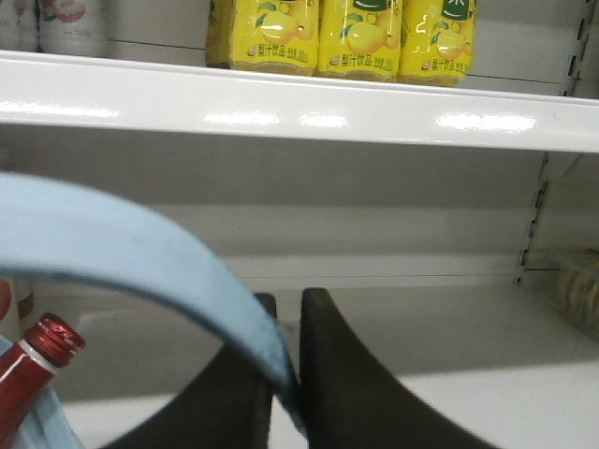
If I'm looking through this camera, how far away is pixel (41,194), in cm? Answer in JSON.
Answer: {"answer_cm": 7.5}
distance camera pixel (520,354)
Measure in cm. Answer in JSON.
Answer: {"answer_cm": 56.0}
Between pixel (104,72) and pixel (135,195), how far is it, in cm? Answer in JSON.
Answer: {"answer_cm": 39.3}
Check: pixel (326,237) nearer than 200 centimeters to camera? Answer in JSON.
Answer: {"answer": true}
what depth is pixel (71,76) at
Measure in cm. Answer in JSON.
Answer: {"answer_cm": 21.0}
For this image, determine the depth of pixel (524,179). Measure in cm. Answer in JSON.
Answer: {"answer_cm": 69.8}
